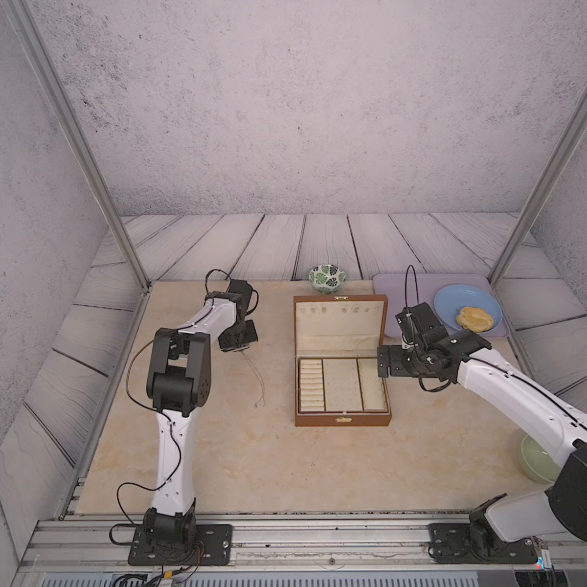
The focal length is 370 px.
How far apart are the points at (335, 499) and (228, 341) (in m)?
0.456
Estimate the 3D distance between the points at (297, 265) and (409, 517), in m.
0.770
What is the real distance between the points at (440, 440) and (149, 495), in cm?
65.0
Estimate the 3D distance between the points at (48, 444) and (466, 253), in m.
1.245
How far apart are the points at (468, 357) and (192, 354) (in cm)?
43.8
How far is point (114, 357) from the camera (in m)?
1.096
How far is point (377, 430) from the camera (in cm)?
90.5
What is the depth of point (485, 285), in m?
1.206
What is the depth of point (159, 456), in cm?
63.5
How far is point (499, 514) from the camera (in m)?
0.618
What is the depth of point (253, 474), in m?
0.841
